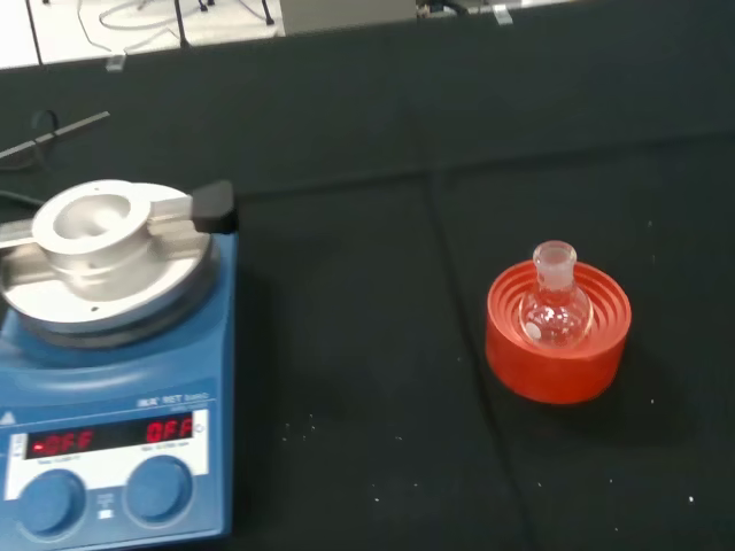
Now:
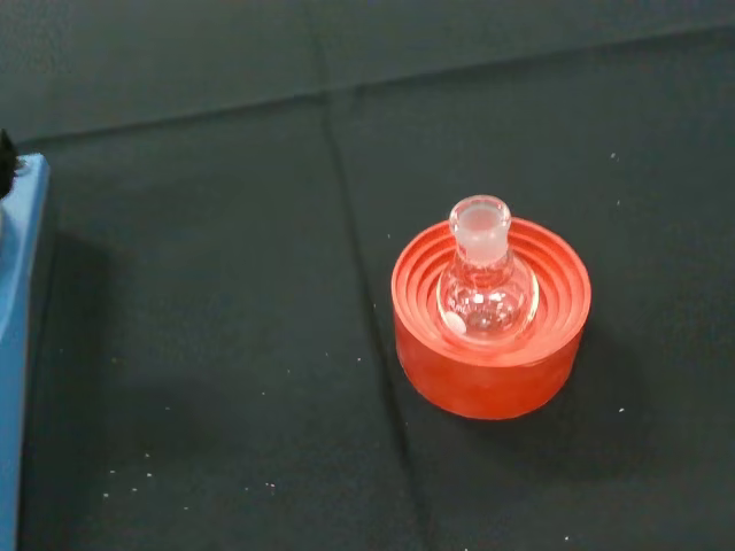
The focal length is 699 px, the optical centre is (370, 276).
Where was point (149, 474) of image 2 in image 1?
[313, 427]
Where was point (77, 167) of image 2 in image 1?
[244, 220]
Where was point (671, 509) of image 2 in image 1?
[688, 467]
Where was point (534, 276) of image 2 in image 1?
[591, 302]
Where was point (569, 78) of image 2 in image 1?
[617, 165]
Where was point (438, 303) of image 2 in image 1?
[519, 318]
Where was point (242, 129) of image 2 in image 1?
[365, 196]
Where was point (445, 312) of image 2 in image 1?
[525, 324]
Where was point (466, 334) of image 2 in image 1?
[540, 340]
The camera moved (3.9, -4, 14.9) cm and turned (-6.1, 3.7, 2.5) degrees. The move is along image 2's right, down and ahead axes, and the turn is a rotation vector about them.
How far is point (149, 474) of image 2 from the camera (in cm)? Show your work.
Match in image 1: (313, 427)
Lens distortion: small
With the camera's turn undone = (313, 427) rotated by (6.1, -3.7, -2.5) degrees = (274, 355)
Shift in x = 274 − 149 = 125 px
Pixels from centre = 274 − 370 = -96 px
Depth = (focal length × move right − pixels from centre × move ahead) ÷ shift = (699 × 3.9 − (-96) × 14.9) ÷ 125 = (2726.1 − (-1430.4)) ÷ 125 = 4156.5 ÷ 125 = 33.3 cm
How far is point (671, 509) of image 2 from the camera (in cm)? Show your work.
Match in image 1: (688, 467)
Lens distortion: small
With the camera's turn undone = (688, 467) rotated by (6.1, -3.7, -2.5) degrees = (635, 373)
Shift in y = 373 − 509 = -136 px
Pixels from centre = 373 − 276 = 97 px
Depth = (focal length × move down − pixels from centre × move ahead) ÷ shift = (699 × (-4) − 97 × 14.9) ÷ (-136) = (-2796 − 1445.3) ÷ (-136) = -4241.3 ÷ (-136) = 31.2 cm
